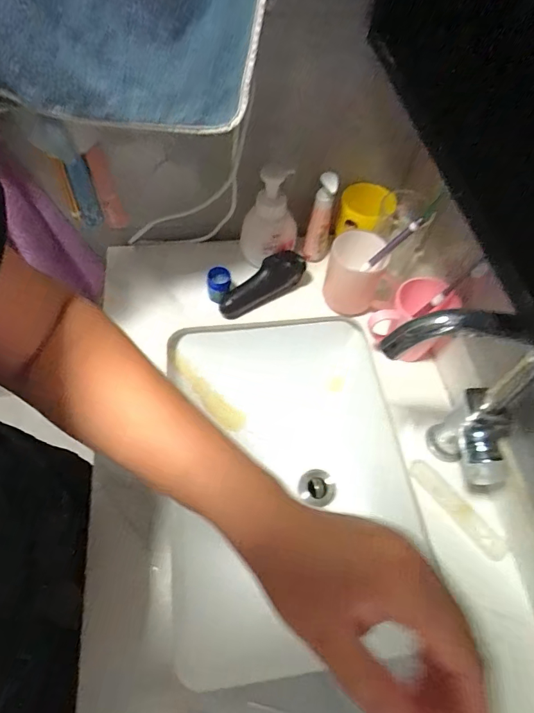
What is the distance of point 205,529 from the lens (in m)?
0.536

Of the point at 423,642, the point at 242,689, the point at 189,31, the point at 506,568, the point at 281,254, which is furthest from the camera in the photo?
the point at 281,254

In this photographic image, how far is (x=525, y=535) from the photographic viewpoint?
49.7 cm

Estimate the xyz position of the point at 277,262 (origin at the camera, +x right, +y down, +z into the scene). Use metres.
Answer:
(0.016, -0.144, 0.665)

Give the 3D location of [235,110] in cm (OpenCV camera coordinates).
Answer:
(-3.1, -23.6, 41.8)

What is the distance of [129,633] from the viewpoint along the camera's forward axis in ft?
1.492

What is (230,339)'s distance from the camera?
2.199 feet

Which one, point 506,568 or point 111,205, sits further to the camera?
point 111,205

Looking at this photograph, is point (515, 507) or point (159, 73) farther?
point (515, 507)

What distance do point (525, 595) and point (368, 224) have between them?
0.519 metres

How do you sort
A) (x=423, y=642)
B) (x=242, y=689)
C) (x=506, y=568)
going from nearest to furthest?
(x=423, y=642)
(x=242, y=689)
(x=506, y=568)

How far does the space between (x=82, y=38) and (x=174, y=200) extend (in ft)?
1.551

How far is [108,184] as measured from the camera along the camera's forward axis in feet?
1.761

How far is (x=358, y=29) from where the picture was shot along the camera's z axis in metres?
0.469

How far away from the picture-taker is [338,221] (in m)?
0.670

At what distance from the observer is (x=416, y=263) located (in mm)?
684

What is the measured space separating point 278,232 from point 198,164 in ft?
0.680

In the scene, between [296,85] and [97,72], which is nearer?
[97,72]

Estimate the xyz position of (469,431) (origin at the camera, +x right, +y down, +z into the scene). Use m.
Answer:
(0.227, 0.084, 0.486)

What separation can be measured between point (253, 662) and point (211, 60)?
59.5cm

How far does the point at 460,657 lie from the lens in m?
0.203

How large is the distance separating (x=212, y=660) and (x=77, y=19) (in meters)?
0.607

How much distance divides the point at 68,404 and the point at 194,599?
1.006 ft
